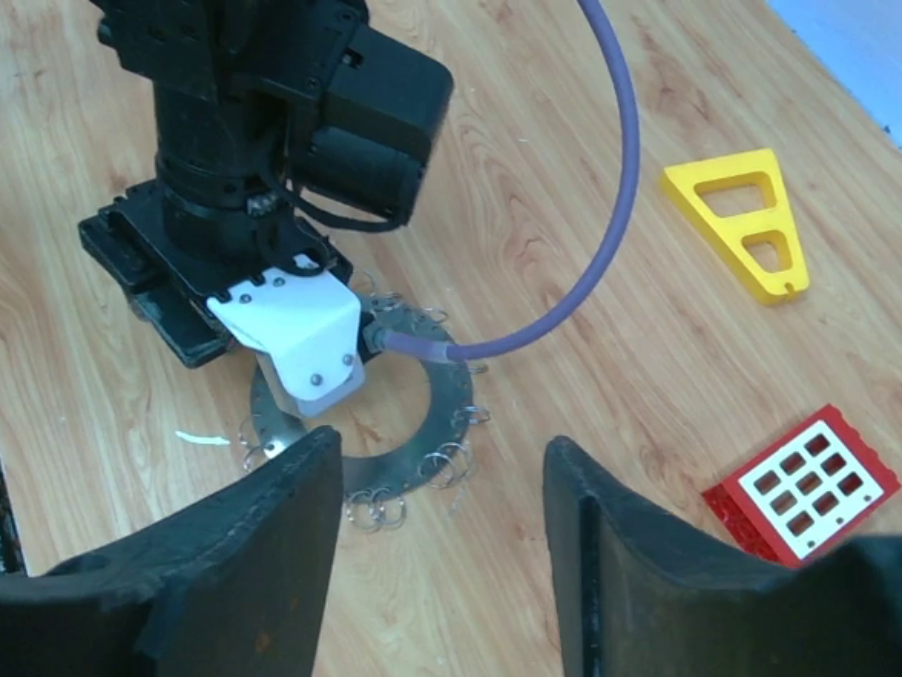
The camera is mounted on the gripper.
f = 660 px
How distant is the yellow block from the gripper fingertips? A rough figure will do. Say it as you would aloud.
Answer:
forty-two centimetres
